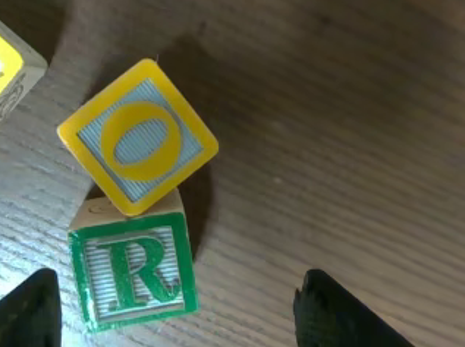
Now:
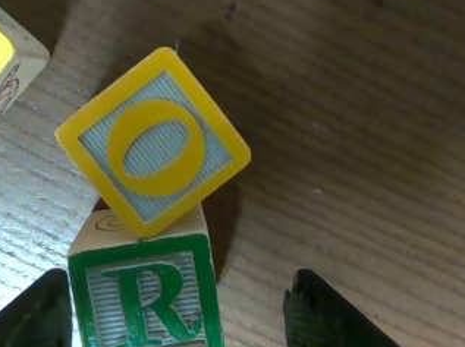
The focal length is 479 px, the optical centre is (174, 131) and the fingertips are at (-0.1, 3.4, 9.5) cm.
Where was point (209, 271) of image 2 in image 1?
[185, 243]
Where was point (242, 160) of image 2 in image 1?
[212, 151]
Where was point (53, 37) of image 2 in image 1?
[50, 49]
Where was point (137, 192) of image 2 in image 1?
[125, 178]
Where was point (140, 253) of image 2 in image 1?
[128, 229]
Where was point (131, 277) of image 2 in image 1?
[120, 249]
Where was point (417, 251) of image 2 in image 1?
[362, 230]
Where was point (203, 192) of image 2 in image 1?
[179, 178]
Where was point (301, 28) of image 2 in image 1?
[261, 42]
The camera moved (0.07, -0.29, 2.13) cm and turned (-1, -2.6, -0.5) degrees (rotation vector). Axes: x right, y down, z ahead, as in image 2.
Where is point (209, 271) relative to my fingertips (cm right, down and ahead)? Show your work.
Match in image 1: (185, 243)
Lens distortion: small
With the camera's turn undone = (185, 243) rotated by (1, 2.6, 0.5) degrees = (206, 235)
Disparity in y = 235 - 271 = -36 px
Pixels from centre = 235 - 131 = 104 px
Depth = (focal length * move down - pixels from centre * move ahead) / disparity = (479 * (-0.29) - 104 * 2.13) / (-36) = (-138.91 - 221.52) / (-36) = -360.43 / (-36) = 10.0 cm
Right of the camera = (x - centre x) * depth / focal length = (209 - 174) * 10.0 / 479 = 0.7 cm
Down from the camera = (y - centre y) * depth / focal length = (271 - 131) * 10.0 / 479 = 2.9 cm
Offset = (right, down, depth) - fingertips = (0.7, 2.9, 10.0) - (-0.1, 3.4, 9.5) = (0.8, -0.5, 0.5) cm
Is that point where the fingertips would close? maybe
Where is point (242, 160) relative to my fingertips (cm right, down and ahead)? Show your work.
Match in image 1: (212, 151)
Lens distortion: small
With the camera's turn undone = (212, 151) rotated by (1, 2.6, 0.5) degrees = (234, 143)
Disparity in y = 143 - 160 = -17 px
Pixels from centre = 143 - 131 = 12 px
Depth = (focal length * move down - pixels from centre * move ahead) / disparity = (479 * (-0.29) - 12 * 2.13) / (-17) = (-138.91 - 25.56) / (-17) = -164.47 / (-17) = 9.7 cm
Right of the camera = (x - centre x) * depth / focal length = (242 - 174) * 9.7 / 479 = 1.4 cm
Down from the camera = (y - centre y) * depth / focal length = (160 - 131) * 9.7 / 479 = 0.6 cm
Offset = (right, down, depth) - fingertips = (1.4, 0.6, 9.7) - (-0.1, 3.4, 9.5) = (1.5, -2.8, 0.2) cm
Is that point where the fingertips would close? no
